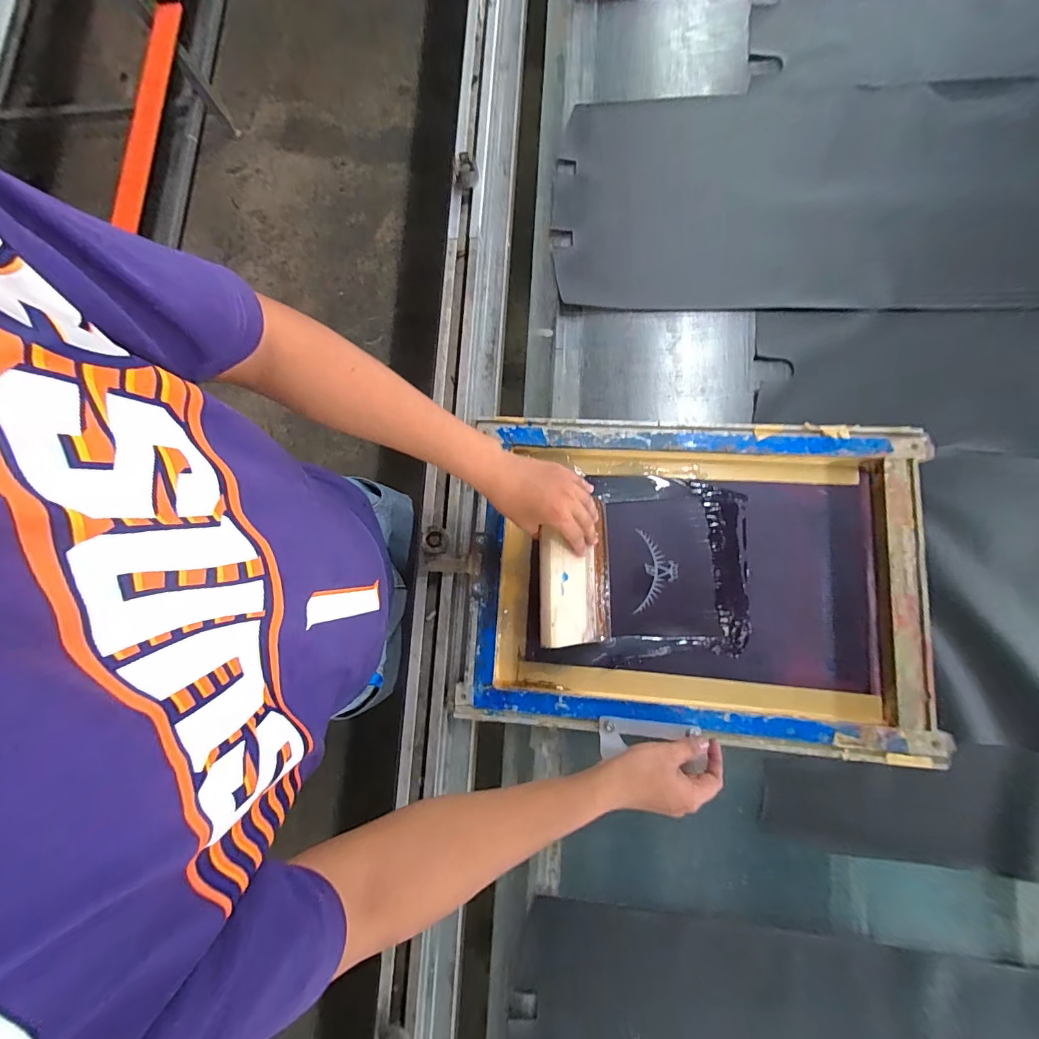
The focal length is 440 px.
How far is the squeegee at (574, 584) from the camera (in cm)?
54.3
